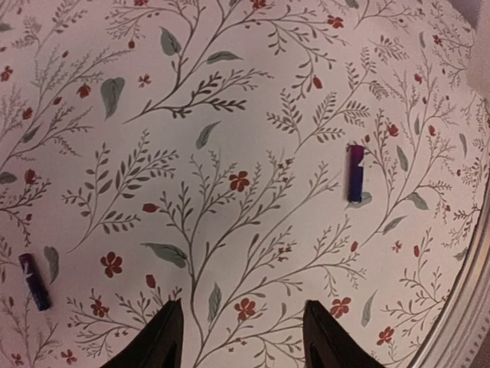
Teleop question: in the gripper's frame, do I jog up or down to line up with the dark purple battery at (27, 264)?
down

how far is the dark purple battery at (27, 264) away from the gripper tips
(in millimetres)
approx 162 millimetres

